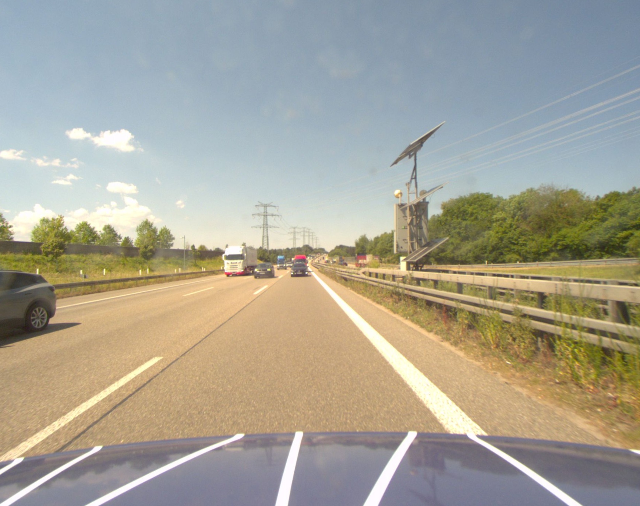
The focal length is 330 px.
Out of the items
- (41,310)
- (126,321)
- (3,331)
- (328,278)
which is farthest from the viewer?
(328,278)

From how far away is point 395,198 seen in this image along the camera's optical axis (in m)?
14.1

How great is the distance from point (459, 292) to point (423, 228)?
6.23 m

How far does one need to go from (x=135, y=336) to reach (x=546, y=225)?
217 ft

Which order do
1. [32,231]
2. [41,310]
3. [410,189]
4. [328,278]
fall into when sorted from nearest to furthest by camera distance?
[41,310] → [410,189] → [328,278] → [32,231]

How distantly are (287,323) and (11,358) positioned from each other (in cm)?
593

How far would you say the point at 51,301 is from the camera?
27.8ft

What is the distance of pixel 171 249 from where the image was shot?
7569cm

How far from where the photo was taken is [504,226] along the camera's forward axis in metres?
68.5

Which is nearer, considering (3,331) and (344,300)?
(3,331)

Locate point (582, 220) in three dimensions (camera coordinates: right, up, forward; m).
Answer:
(43.34, 5.34, 58.86)

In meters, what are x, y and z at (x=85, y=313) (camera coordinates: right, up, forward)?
(-8.78, -2.28, 11.85)

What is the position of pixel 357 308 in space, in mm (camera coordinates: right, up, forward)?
(1257, -1946, 11682)

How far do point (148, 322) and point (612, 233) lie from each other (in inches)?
2335

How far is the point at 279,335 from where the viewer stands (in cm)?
754

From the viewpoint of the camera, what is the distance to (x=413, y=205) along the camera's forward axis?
12.6 meters

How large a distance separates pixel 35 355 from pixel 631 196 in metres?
65.0

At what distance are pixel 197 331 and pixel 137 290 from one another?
17562mm

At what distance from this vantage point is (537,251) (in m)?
61.6

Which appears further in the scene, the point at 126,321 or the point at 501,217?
the point at 501,217

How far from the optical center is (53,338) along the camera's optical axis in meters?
7.85

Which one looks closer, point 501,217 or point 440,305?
point 440,305

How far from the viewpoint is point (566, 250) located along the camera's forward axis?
55.2 metres
